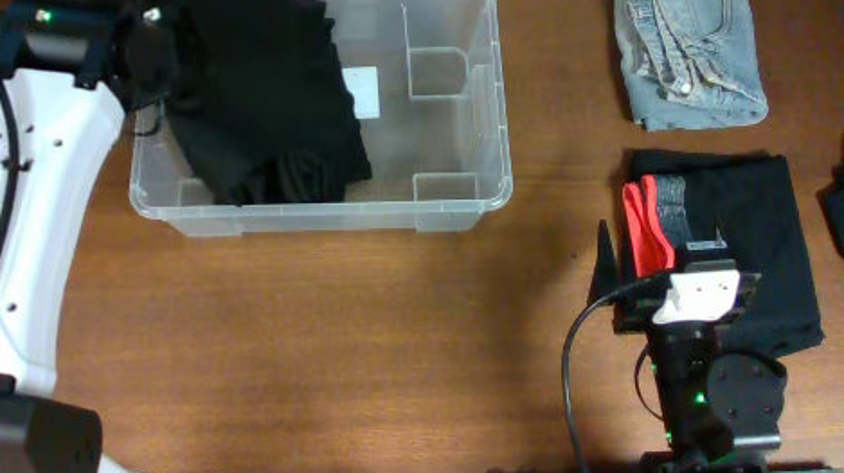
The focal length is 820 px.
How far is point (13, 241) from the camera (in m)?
0.436
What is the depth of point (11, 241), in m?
0.436
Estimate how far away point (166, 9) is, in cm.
66.6
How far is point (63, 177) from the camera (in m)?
0.457
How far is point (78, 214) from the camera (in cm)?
48.1
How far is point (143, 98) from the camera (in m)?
0.667
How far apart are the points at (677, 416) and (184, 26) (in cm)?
51.3
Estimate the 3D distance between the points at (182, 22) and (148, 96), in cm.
6.6
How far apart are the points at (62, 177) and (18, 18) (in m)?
0.104
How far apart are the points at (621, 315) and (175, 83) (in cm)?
42.8
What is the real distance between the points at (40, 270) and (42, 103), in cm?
9.5
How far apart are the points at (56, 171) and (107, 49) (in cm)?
7.7
